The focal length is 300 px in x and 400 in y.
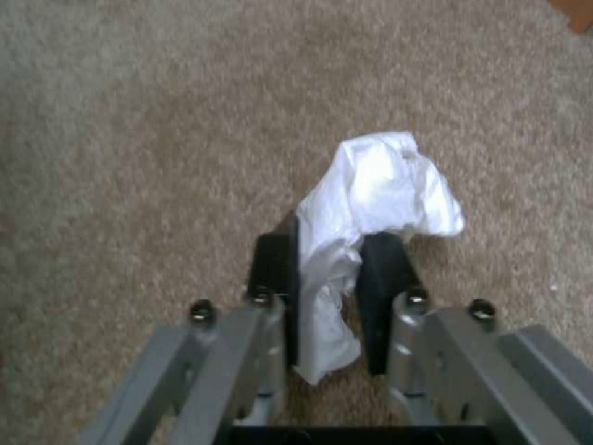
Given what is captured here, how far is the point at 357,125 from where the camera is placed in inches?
7.06

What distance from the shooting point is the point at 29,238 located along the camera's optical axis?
13.2cm

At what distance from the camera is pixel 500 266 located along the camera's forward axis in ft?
0.48

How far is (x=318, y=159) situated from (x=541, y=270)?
4.72 inches

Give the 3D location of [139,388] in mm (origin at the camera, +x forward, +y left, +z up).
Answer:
(62, 33, -26)

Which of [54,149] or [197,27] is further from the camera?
[197,27]

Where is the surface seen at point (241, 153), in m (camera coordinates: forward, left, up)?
(0.163, 0.030, 0.028)

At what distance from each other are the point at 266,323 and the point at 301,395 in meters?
0.05

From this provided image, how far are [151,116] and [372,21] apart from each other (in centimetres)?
16.5

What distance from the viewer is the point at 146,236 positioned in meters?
0.14

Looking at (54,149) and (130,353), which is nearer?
(130,353)

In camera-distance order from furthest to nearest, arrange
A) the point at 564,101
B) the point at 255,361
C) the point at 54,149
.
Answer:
the point at 564,101
the point at 54,149
the point at 255,361

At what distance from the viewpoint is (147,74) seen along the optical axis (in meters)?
0.18

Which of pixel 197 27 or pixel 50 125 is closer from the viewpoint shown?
pixel 50 125

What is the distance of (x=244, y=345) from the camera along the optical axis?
0.224ft

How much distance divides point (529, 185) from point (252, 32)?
0.19 m

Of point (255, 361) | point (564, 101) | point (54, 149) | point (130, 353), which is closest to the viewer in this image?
point (255, 361)

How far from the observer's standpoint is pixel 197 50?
195mm

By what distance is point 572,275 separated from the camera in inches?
5.82

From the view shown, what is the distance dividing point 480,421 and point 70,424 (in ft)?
0.42

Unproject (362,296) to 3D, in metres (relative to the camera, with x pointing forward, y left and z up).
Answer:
(0.106, -0.023, -0.020)

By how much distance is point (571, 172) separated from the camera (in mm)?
176

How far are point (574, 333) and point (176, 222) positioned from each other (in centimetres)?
18.8
